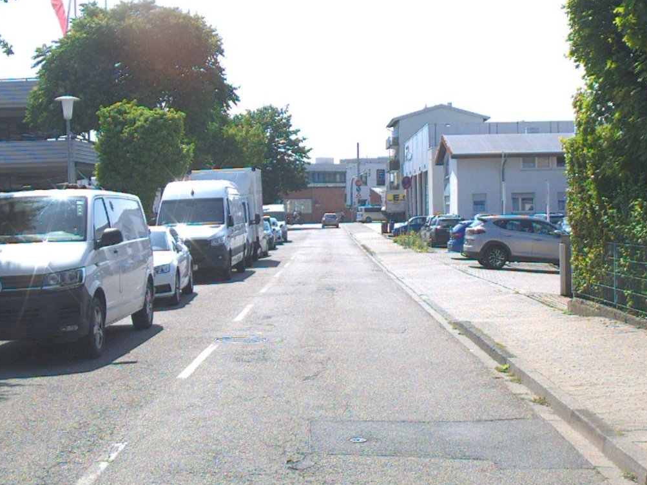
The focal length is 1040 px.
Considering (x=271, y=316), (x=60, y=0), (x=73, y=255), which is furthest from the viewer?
(x=60, y=0)

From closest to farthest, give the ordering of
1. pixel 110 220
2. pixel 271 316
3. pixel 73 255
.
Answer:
pixel 73 255
pixel 110 220
pixel 271 316

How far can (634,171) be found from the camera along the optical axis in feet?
45.4

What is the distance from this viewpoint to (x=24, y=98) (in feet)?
180

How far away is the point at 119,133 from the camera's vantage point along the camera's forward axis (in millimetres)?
38329

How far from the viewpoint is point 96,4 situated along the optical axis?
50888 mm

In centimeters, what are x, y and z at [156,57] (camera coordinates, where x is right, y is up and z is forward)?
(-808, 862, 5065)

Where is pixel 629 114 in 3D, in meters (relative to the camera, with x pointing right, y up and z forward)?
(3.92, 1.57, 13.22)

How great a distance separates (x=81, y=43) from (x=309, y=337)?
37.9 m

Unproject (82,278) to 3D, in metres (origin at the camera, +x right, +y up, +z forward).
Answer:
(-2.71, -0.39, 11.76)

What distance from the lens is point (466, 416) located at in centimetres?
839

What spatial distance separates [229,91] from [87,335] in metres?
41.1

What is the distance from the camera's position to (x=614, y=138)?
14.7 metres

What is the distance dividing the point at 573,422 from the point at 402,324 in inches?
302

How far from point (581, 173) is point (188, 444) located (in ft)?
33.3

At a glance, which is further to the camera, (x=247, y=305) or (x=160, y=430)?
(x=247, y=305)

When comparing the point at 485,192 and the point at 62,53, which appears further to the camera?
the point at 485,192

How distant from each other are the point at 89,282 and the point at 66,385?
2.00 meters

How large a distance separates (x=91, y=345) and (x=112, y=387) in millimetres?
2245

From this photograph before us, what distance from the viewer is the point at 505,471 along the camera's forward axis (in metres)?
6.51

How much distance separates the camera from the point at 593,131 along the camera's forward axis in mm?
14592

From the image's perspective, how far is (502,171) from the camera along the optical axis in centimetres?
7125

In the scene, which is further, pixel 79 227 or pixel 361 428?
pixel 79 227
